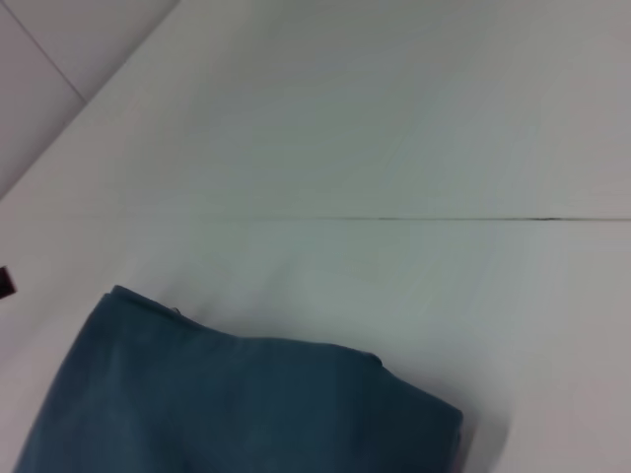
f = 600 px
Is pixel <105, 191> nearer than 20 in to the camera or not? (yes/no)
No

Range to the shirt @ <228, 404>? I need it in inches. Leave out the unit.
11.4

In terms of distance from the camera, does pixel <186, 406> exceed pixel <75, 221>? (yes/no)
No

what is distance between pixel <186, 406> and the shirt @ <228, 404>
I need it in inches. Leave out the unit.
1.0

